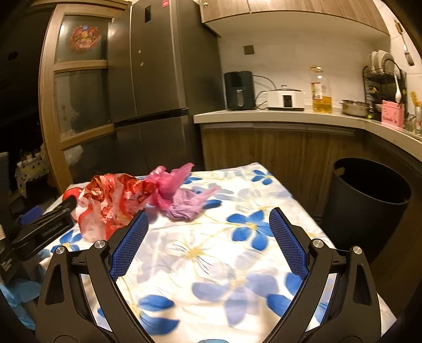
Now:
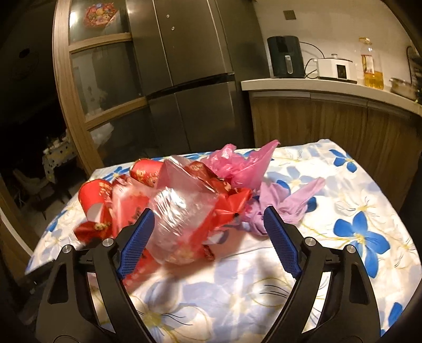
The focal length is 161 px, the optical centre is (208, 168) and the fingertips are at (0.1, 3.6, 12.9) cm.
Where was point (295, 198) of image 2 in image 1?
[197, 198]
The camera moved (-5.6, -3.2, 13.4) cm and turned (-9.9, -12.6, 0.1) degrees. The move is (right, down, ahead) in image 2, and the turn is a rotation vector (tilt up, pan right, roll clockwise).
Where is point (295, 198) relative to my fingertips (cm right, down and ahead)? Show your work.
Match in image 1: (197, 198)
Lens distortion: too large to triangulate
Estimated depth ≈ 16.7 cm
Right of the camera ≈ 10.1 cm
Down from the camera ≈ 3.6 cm
From the fingertips = (right, down, depth) - fingertips = (10.1, 3.6, 16.7) - (0.1, 3.6, 12.9) = (10.0, 0.0, 3.8) cm
If I closed now, would that point be between the fingertips? no
